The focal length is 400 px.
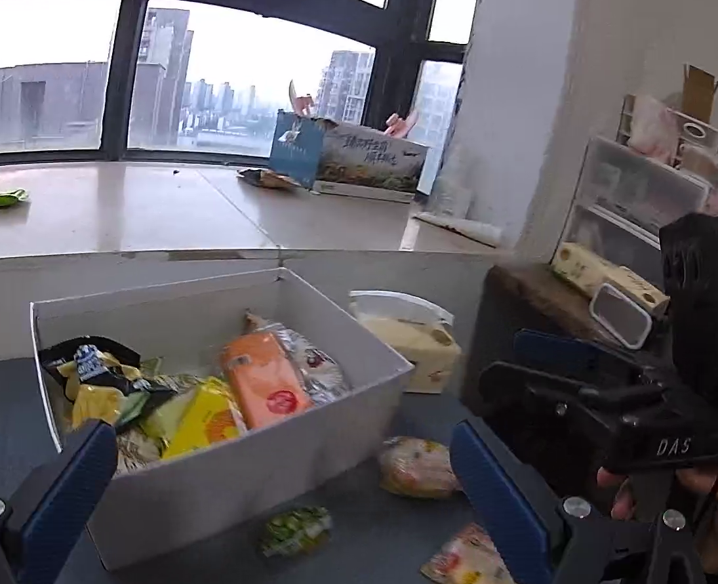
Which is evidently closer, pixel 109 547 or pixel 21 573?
pixel 21 573

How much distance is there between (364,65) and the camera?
1.048m

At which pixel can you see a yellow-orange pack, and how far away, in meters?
(416, 467), 0.370 meters

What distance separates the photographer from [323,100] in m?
1.039

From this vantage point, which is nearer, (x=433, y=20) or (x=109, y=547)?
(x=109, y=547)

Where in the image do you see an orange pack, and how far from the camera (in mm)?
(269, 382), 349 mm

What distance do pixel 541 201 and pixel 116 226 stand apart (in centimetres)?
80.6

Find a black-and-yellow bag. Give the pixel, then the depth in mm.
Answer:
[95, 369], 252 mm

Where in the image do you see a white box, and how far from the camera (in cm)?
(242, 467), 24.3 cm

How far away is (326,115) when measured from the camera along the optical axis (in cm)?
106.3

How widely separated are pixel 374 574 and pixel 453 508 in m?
0.118

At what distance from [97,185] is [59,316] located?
0.389 metres

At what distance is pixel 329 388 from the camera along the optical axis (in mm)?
363

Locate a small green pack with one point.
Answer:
[298,529]

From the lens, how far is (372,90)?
1.084 meters

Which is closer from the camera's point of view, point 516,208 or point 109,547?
point 109,547

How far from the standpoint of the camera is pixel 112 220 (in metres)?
0.450

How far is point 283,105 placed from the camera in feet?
3.215

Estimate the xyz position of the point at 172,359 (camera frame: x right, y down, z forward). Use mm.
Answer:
(-201, 74, 401)

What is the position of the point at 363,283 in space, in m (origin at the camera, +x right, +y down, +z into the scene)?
(0.007, -0.012, 0.604)

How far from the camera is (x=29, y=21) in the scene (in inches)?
19.85

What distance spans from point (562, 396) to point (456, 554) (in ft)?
0.769

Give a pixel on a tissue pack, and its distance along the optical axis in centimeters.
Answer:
(416, 342), 48.6 centimeters
